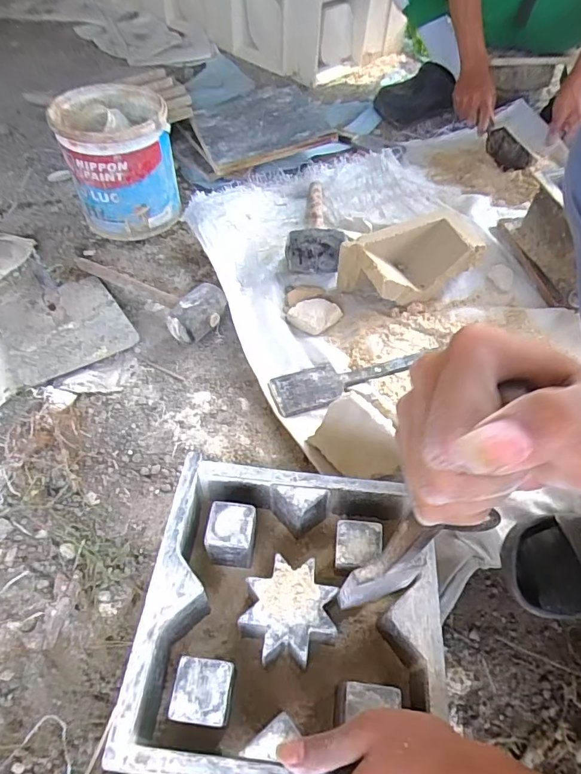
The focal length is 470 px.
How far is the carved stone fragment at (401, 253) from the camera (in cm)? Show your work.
Edge pixels: (336, 288), (485, 243)
True span across the line of sight ≈ 24.9 cm
Span in pixels = √((485 - 336)² + (288 - 243)²) = 156 px
Depth = focal length · true span / span in pixels = 470 · 24.9 / 156 = 75.0 cm
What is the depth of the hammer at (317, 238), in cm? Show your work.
Edge pixels: (319, 183), (292, 273)
True span across the line of sight ≈ 17.0 cm
Span in pixels = √((319 - 292)² + (273 - 183)²) = 94 px
Depth = focal length · true span / span in pixels = 470 · 17.0 / 94 = 85.0 cm
